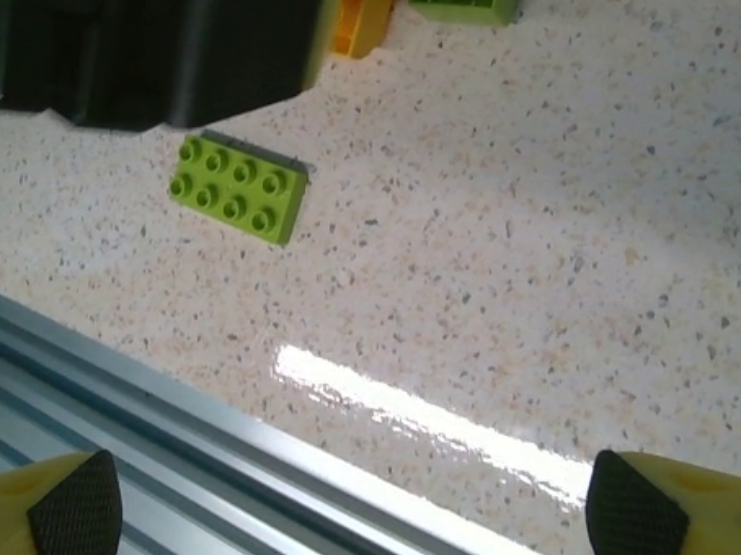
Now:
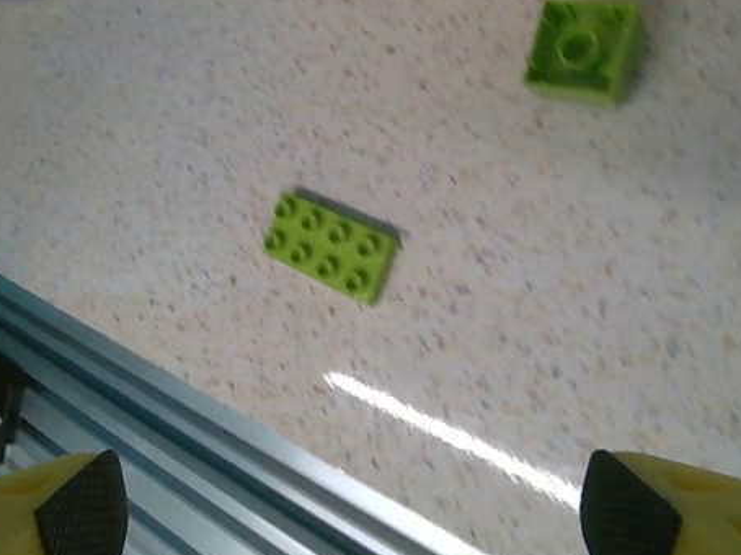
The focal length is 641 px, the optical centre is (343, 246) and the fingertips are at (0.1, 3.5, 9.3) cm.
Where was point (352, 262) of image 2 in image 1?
[259, 201]
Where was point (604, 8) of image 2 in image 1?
out of view
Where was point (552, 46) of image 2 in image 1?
out of view
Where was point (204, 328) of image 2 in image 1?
[116, 284]
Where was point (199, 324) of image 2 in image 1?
[111, 279]
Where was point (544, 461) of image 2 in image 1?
[456, 389]
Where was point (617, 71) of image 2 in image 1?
out of view
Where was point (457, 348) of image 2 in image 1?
[368, 282]
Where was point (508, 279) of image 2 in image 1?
[416, 208]
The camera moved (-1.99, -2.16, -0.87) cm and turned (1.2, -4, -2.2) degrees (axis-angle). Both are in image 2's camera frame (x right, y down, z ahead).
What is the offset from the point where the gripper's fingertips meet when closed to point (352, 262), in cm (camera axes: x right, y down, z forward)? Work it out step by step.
Same point in image 1: (259, 201)
Lens distortion: small
Without the rotation = (259, 201) rotated by (-1.2, 4, 2.2) degrees = (306, 212)
Parallax in y = 212 − 262 = -50 px
Pixels from centre = 212 − 246 = -34 px
Depth = (focal length × move down − pixels from centre × move ahead) ÷ parallax = (641 × (-2.16) − (-34) × (-0.87)) ÷ (-50) = (-1384.56 − 29.58) ÷ (-50) = -1414.14 ÷ (-50) = 28.3 cm
Right of the camera = (x − centre x) × depth ÷ focal length = (352 − 343) × 28.3 ÷ 641 = 0.4 cm
Down from the camera = (y − centre y) × depth ÷ focal length = (262 − 246) × 28.3 ÷ 641 = 0.7 cm
Offset = (right, down, depth) − fingertips = (0.4, 0.7, 28.3) − (0.1, 3.5, 9.3) = (0.3, -2.8, 19.0) cm
If I closed now, would that point be between the fingertips? no
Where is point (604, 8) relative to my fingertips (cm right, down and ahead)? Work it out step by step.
Same point in image 1: out of view, so can't triangulate
Depth by eye ≈ 21.3 cm
Right of the camera ≈ 8.8 cm
Down from the camera ≈ -8.0 cm
Offset = (right, down, depth) − fingertips = (8.8, -8.0, 21.3) − (0.1, 3.5, 9.3) = (8.7, -11.5, 12.0) cm
If I closed now, would that point be between the fingertips? no
